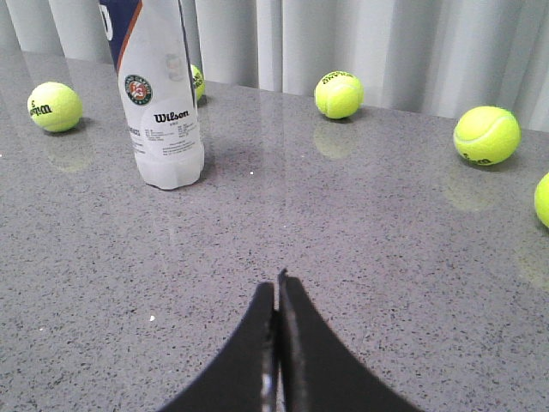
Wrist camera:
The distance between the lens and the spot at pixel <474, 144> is 0.476 m.
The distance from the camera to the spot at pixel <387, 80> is 0.633 m.
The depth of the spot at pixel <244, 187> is 0.472 m.
